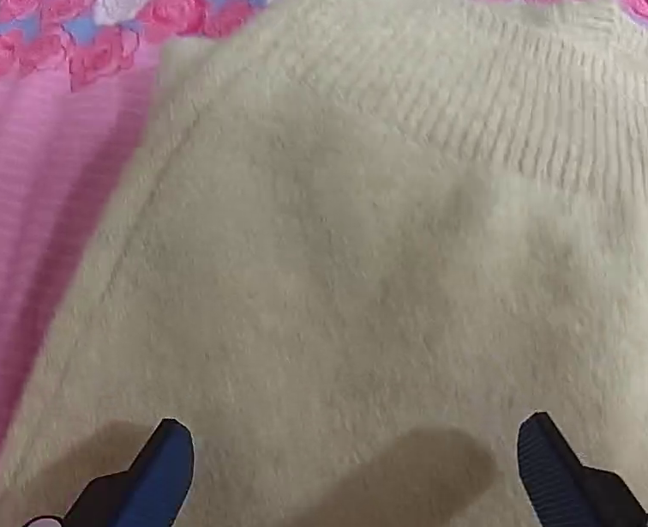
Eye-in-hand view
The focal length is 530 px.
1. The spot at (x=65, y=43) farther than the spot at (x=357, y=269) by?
2.9 inches
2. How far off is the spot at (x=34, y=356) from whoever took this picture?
6.7 inches
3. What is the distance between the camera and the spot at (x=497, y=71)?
7.0 inches
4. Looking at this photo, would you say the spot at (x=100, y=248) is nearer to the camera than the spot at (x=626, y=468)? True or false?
False
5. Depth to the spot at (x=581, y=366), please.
5.2 inches
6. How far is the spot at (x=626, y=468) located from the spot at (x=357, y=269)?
3.7 inches
